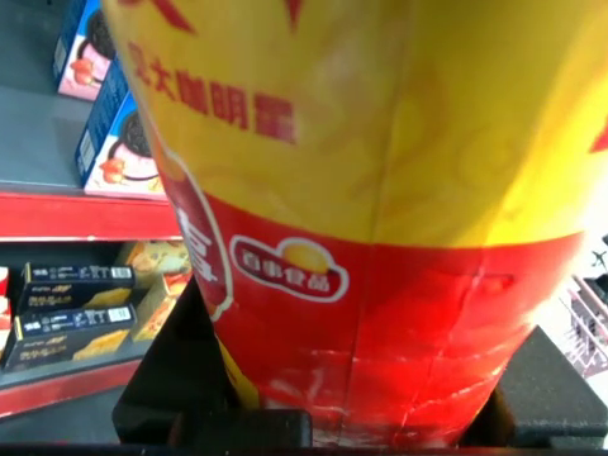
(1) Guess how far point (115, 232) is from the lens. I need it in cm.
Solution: 37.4
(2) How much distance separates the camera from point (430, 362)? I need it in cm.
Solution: 6.0
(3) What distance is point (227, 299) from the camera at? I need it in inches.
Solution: 2.4
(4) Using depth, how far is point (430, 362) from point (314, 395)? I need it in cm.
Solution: 2.0
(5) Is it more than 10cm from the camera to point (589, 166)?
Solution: no
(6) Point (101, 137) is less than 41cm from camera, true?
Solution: yes
